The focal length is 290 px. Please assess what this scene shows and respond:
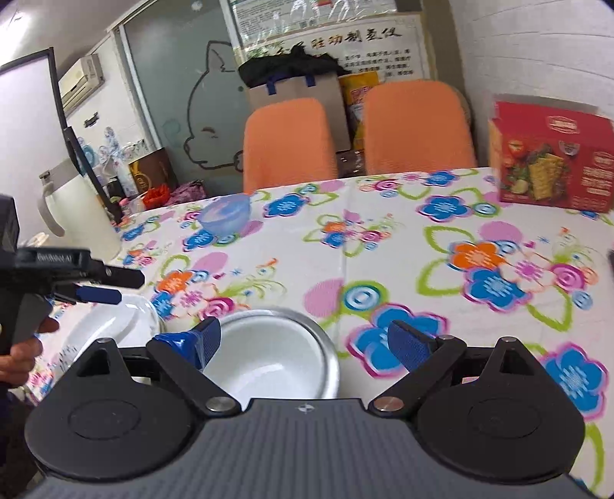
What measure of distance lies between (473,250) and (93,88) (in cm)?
245.0

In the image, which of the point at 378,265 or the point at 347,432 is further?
the point at 378,265

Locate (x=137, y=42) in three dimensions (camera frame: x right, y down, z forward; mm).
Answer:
(-1108, -1351, 1231)

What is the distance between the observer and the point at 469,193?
1.363 feet

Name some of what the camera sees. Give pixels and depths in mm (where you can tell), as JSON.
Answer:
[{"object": "white plate", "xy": [111, 326], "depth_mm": 313}, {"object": "white bowl", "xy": [269, 352], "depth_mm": 235}, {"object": "red cracker box", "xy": [552, 153]}, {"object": "metal bowl", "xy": [326, 345], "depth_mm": 202}]

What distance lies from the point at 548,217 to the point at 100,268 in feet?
1.784

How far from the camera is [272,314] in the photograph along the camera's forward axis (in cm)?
23.0

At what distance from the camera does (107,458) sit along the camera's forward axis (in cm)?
3.1

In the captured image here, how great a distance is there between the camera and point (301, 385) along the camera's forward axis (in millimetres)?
214

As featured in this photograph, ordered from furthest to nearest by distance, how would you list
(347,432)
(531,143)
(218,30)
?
(218,30), (531,143), (347,432)

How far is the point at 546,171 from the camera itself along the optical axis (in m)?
0.303

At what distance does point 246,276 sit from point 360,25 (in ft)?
4.239

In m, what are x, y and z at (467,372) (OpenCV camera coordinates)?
(0.054, 0.041, 0.080)

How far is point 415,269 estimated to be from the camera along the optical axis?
1.019ft

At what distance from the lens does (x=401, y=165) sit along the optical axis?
2.906 ft

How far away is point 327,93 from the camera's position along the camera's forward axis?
3.618 ft

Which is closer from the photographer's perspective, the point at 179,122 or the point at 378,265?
the point at 378,265

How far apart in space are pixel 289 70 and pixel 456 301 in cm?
118.5
